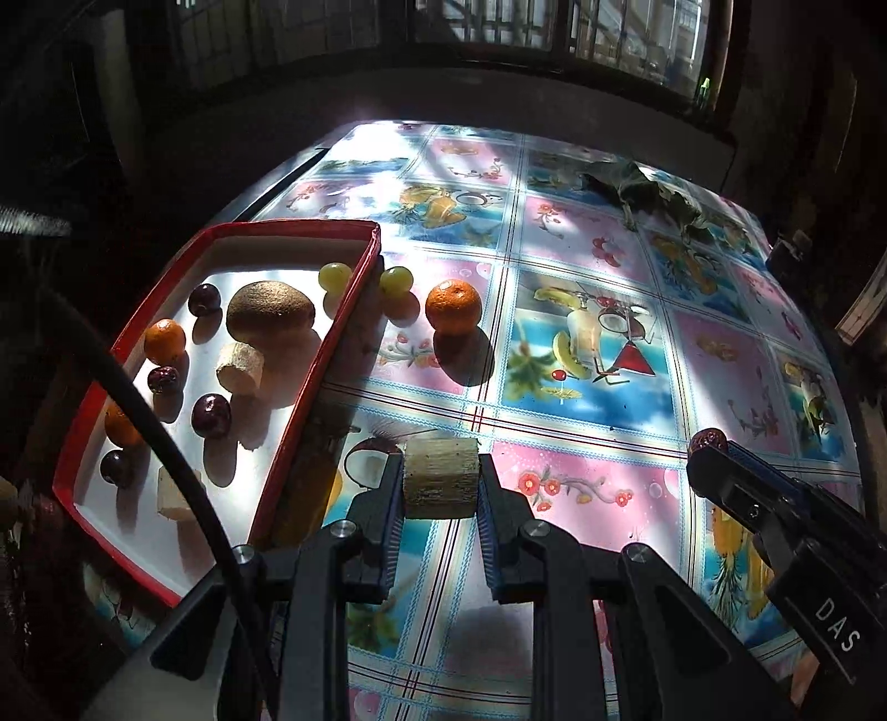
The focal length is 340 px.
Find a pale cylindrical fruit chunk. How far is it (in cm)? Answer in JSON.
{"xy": [441, 477], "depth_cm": 10.5}
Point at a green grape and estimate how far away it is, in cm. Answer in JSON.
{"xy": [395, 280], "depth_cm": 23.4}
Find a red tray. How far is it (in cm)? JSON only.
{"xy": [333, 339], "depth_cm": 19.6}
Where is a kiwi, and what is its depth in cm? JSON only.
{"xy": [270, 316], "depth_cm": 19.2}
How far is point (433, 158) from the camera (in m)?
0.409
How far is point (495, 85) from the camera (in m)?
0.864
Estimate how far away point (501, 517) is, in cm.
8.5
